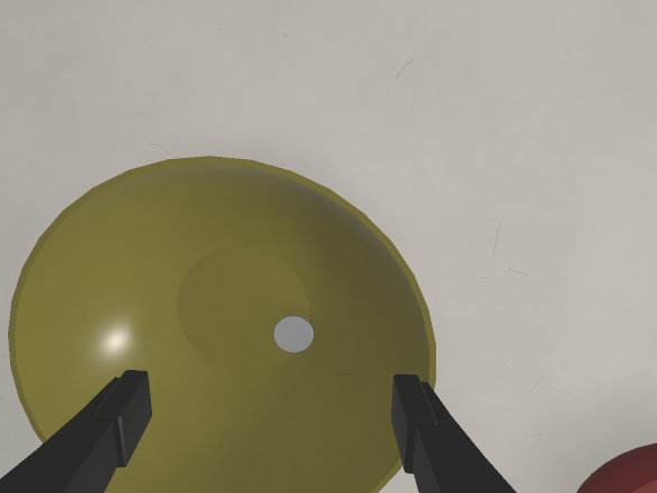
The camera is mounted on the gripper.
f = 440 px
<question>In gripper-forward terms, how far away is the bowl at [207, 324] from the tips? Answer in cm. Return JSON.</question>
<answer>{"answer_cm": 13.8}</answer>
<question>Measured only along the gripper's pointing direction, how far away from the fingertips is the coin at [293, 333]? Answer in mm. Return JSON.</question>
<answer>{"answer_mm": 134}</answer>
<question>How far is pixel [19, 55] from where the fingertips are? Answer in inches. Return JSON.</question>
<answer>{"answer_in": 9.1}</answer>
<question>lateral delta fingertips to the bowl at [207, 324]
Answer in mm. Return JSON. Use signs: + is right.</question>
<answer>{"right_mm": -50}</answer>
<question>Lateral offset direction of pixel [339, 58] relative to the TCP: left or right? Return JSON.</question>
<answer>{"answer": "right"}</answer>
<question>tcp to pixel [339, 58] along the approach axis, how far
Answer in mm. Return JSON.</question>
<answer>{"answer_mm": 144}</answer>
